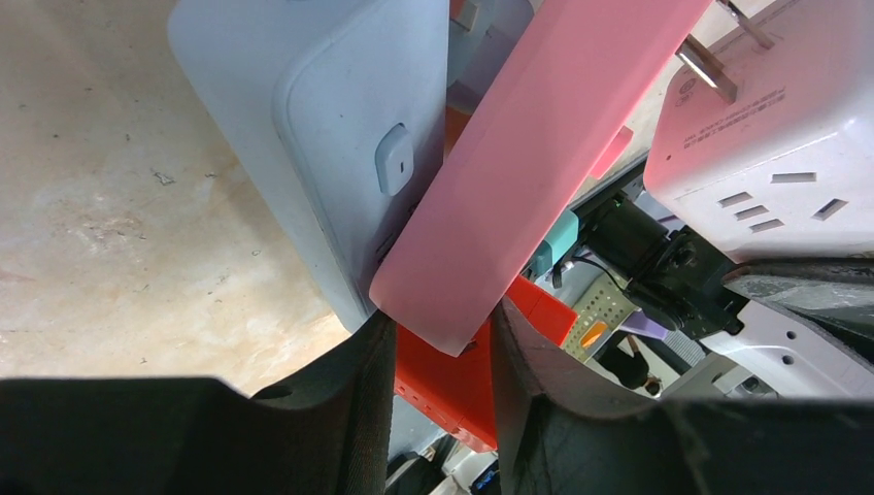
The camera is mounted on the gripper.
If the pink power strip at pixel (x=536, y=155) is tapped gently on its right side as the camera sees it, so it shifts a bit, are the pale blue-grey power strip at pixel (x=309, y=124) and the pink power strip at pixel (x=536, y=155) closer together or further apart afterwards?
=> closer together
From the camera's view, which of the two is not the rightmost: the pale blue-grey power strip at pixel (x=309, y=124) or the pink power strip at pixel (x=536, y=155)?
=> the pale blue-grey power strip
